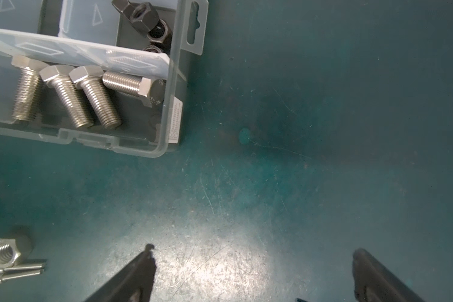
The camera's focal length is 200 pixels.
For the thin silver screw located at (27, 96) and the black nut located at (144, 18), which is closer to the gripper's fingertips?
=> the black nut
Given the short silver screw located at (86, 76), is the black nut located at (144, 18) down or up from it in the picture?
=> up
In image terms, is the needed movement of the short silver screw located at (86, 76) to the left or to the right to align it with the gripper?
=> right
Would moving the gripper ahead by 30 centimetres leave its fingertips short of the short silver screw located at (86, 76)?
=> nope
